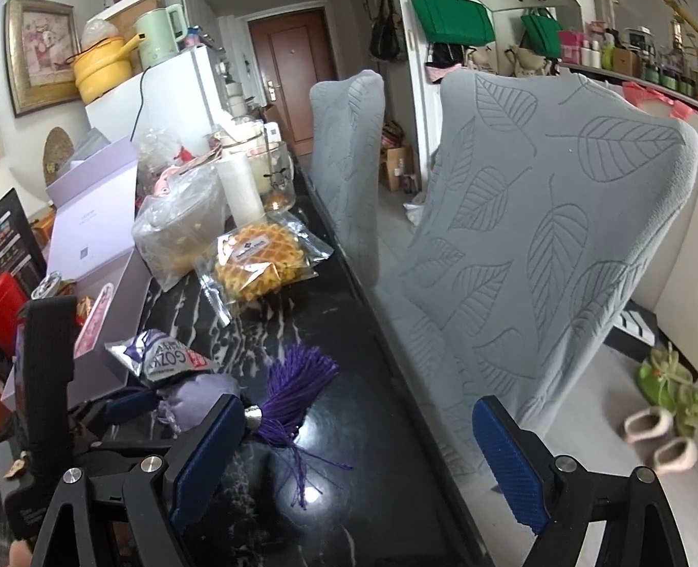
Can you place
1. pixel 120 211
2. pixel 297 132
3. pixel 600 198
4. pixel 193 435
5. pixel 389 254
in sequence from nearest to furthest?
pixel 193 435 < pixel 600 198 < pixel 120 211 < pixel 389 254 < pixel 297 132

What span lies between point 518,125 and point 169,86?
108.9 cm

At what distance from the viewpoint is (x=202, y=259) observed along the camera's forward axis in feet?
1.077

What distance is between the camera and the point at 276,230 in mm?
330

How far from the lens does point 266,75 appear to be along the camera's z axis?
123.14 inches

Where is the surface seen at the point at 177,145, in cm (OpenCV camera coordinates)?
(-50.0, -41.1, 76.1)

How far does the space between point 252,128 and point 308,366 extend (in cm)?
47.8

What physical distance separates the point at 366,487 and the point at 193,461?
0.132 m

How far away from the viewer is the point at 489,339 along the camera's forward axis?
15.64 inches

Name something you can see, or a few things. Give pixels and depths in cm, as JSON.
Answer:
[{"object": "tassel", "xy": [294, 384], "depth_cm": 22.5}, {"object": "pouch", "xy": [202, 399], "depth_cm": 19.7}]

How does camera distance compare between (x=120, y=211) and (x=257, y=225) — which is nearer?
(x=257, y=225)

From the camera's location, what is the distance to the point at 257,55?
9.636ft

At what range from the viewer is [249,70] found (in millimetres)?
2955

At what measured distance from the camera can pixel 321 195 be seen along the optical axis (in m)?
0.799

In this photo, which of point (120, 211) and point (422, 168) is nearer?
point (120, 211)

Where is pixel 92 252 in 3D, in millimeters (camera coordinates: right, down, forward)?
(-421, -62, 392)

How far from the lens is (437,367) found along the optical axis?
48.5cm

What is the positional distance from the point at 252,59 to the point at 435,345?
12.680 feet
